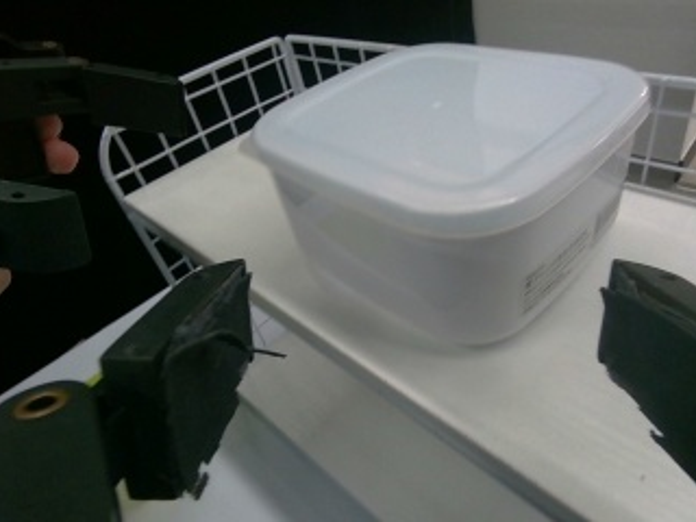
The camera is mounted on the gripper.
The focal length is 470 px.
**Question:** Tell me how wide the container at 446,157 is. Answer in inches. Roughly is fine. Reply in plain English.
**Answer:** Around 5 inches across.

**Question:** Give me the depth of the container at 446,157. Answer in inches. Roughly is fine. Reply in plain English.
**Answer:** Depth: 6 inches.

